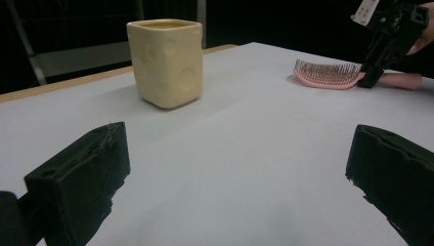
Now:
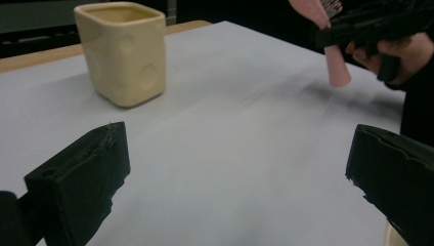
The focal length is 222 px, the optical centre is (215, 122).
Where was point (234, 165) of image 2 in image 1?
[275, 154]
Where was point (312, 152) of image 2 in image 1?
hidden
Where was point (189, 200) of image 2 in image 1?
[232, 182]
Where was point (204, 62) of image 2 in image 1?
[236, 73]
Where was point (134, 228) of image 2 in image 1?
[179, 204]
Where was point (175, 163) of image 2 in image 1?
[215, 152]
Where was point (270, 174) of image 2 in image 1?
[313, 162]
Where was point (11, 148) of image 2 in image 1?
[71, 140]
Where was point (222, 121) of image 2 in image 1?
[258, 119]
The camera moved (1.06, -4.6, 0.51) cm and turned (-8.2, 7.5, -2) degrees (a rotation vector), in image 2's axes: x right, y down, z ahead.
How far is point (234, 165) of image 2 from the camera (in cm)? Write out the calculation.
Same point in image 1: (275, 154)
Lens distortion: small
Without the rotation = (275, 154) rotated by (8.2, -7.5, 2) degrees = (244, 123)
Parallax in y = 123 - 165 = -42 px
Pixels from centre = 123 - 122 = 1 px
Depth = (focal length * move down - pixels from centre * move ahead) / parallax = (222 * (-4.6) - 1 * 0.51) / (-42) = (-1021.2 - 0.51) / (-42) = -1021.71 / (-42) = 24.3 cm
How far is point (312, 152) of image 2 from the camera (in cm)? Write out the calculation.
Same point in image 1: hidden, so can't triangulate
Depth by eye ≈ 28.0 cm
